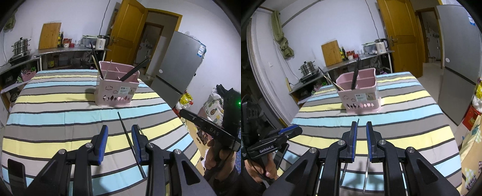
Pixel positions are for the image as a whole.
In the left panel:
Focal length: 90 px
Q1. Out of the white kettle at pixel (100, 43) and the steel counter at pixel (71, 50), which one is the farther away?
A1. white kettle

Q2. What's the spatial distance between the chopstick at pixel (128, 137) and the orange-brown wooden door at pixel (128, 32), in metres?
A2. 1.922

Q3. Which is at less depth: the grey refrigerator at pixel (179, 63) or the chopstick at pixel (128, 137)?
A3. chopstick

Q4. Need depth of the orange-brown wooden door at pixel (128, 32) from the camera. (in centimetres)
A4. 143.0

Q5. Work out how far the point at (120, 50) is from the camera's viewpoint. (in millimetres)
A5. 1659

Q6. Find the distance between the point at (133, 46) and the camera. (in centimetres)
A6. 180.6

